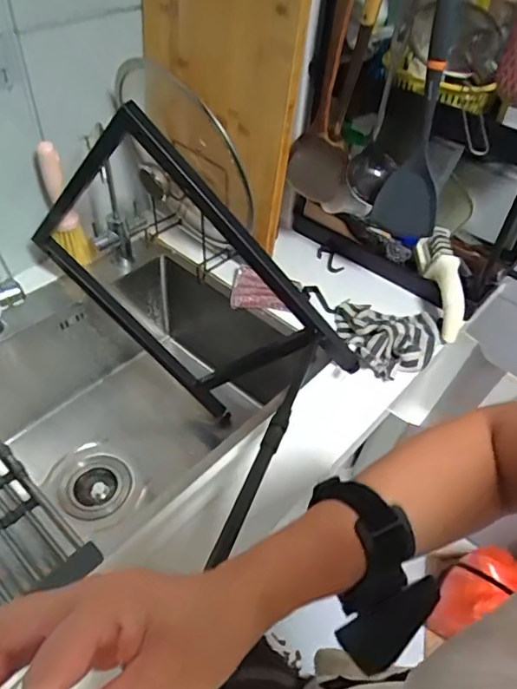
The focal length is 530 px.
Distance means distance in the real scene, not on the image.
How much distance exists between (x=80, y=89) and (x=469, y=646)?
1010mm

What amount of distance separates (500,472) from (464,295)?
56.6cm

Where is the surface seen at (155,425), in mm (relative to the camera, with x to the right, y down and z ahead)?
(-211, 167, 1090)

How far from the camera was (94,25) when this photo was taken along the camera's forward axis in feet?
2.85

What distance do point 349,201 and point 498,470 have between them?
633 millimetres

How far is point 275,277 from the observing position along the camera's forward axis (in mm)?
665

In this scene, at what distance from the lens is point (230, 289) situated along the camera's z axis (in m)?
0.90

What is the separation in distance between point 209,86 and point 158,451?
27.45 inches

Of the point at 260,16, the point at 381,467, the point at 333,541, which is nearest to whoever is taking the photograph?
the point at 333,541

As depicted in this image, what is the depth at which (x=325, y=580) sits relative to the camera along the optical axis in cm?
28.3

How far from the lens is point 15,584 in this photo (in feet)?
2.05

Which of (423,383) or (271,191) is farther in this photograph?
(423,383)

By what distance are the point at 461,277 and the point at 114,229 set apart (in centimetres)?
57.0

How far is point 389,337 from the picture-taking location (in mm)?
759

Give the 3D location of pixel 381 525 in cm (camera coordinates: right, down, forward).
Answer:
(7.2, 10.7, 31.2)

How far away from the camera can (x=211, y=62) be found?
74.4 cm

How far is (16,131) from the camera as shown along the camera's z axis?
75.3 cm

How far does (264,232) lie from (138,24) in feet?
1.22

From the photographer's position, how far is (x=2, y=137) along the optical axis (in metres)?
0.76

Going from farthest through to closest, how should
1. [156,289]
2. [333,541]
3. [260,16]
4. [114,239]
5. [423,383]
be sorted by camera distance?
[423,383], [156,289], [114,239], [260,16], [333,541]

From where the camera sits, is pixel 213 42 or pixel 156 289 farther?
pixel 156 289

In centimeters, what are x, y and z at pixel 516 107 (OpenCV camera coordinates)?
(31.3, -28.7, 64.2)
